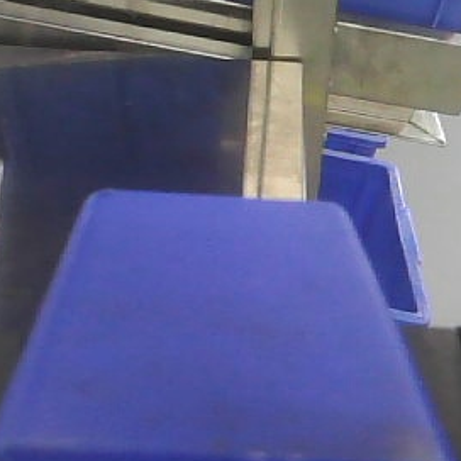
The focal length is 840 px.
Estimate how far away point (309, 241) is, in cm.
10.8
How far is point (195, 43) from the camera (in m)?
0.684
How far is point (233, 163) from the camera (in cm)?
53.1
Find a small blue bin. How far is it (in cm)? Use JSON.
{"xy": [216, 424], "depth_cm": 7.4}
